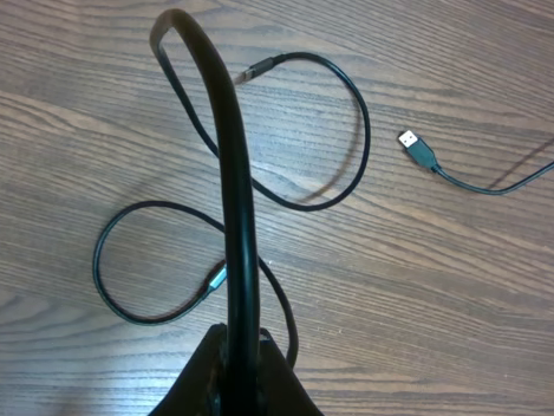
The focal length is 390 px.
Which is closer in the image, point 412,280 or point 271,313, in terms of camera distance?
point 271,313

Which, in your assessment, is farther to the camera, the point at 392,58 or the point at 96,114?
the point at 392,58

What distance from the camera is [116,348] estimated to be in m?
0.33

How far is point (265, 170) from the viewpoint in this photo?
345 mm

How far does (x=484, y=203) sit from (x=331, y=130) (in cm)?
17.7

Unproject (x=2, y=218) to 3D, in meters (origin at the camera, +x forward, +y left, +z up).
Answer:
(0.295, 0.226, -0.008)

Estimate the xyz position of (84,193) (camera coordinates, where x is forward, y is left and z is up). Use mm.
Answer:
(309, 162, 12)

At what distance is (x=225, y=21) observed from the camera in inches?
12.87

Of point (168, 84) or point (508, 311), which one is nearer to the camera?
point (168, 84)

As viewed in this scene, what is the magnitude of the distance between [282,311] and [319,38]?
25.1 centimetres

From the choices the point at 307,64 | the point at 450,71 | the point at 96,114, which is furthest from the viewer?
the point at 450,71

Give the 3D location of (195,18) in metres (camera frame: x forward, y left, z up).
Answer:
(0.320, 0.069, 0.161)

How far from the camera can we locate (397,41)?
366 mm

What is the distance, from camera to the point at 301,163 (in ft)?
1.16

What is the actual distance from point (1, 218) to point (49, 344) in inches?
4.51

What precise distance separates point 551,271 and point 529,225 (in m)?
0.06

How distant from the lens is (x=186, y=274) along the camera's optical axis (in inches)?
13.21

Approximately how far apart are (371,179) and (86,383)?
1.040 ft

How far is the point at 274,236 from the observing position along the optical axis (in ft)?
1.16

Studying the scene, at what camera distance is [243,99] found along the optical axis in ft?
1.10

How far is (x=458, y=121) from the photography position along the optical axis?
1.270ft

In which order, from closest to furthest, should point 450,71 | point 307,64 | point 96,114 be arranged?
1. point 96,114
2. point 307,64
3. point 450,71

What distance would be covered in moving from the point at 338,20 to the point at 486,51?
153mm
